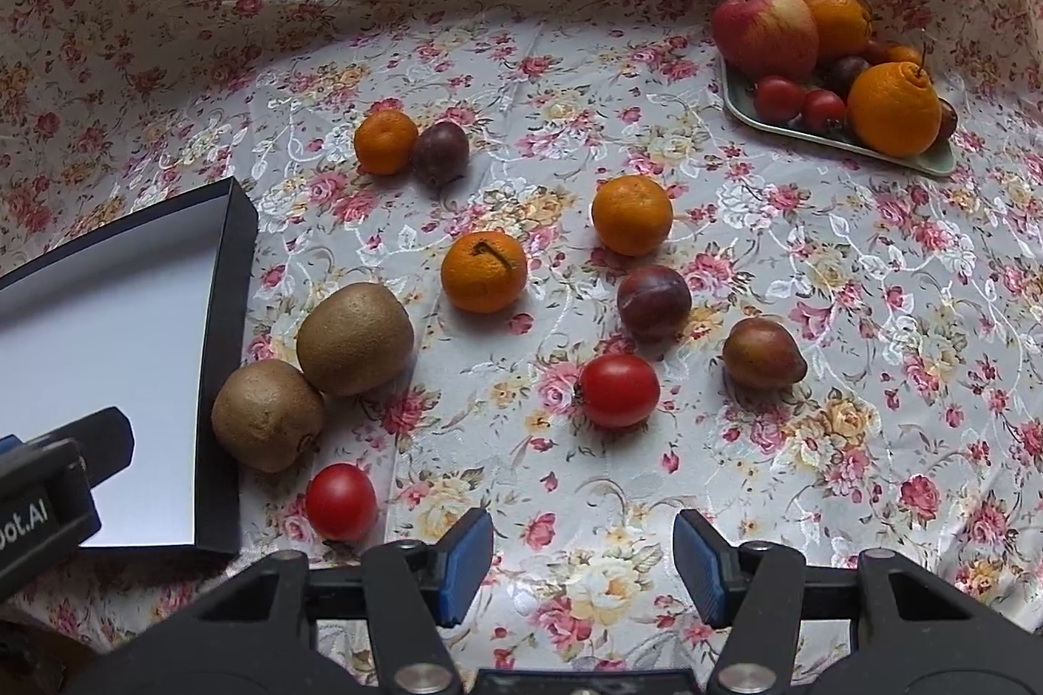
(1) To slide the apple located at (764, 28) to the horizontal centre of the photo, which way should it move, right or left?
Solution: left
(2) Which of the apple or the red cherry tomato located at (616, 385) has the larger y coordinate if y increases downward in the image?
Solution: the red cherry tomato
(3) Between saying the apple is on the photo's right and saying it is on the photo's left, which is the mistake, the second or the first?
Solution: the second
(4) A curtain is raised over the photo from its bottom edge. Which of the apple or the red cherry tomato located at (616, 385) gets covered first?
Solution: the red cherry tomato
